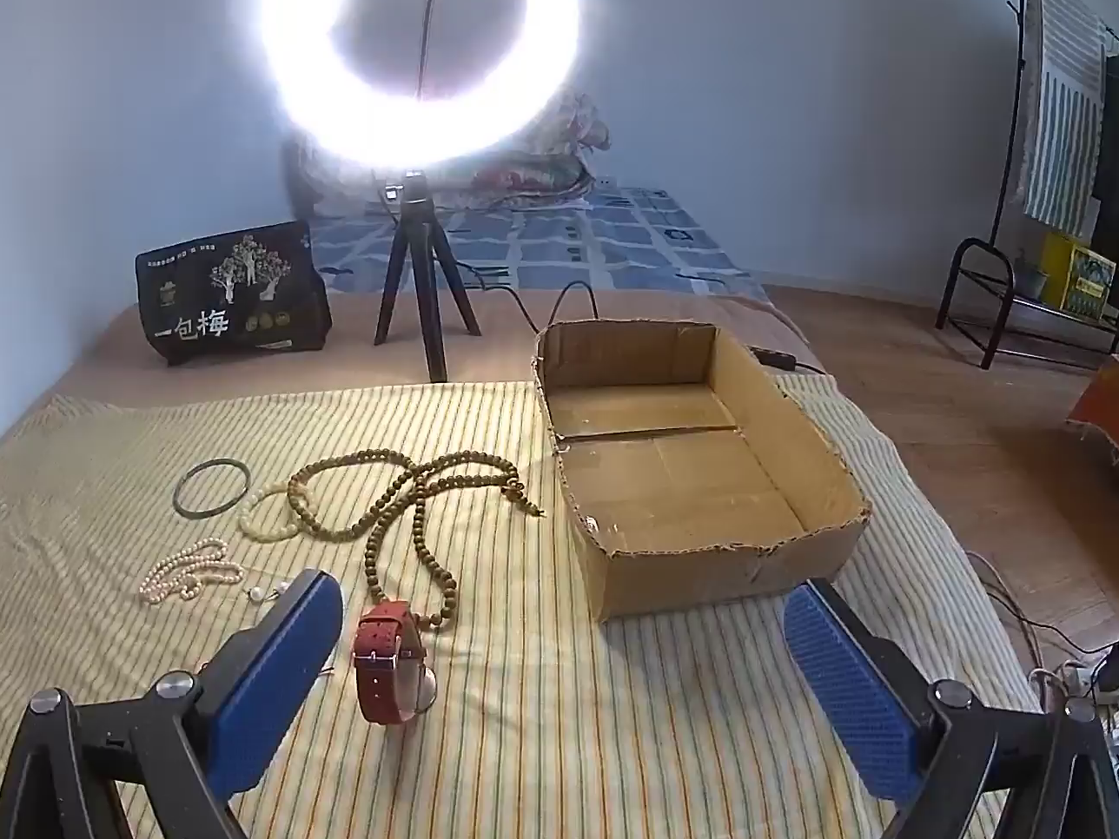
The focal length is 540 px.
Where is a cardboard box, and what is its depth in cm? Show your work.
Location: (701, 483)
Endpoints: (561, 483), (813, 423)
Size in the image = sqrt((813 - 561)^2 + (483 - 423)^2) = 259 px
Physical size: about 18.3 cm
Depth = focal length * physical size / size in the image = 540 * 18.3 / 259 = 38.2 cm
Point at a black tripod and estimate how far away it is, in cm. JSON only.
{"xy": [421, 236], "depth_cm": 47.4}
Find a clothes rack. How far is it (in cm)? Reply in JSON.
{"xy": [943, 319], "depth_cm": 159.0}
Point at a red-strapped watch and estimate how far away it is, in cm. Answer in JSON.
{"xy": [397, 687], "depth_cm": 20.3}
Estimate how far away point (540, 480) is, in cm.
37.9
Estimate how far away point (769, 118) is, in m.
1.473
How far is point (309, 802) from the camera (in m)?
0.180
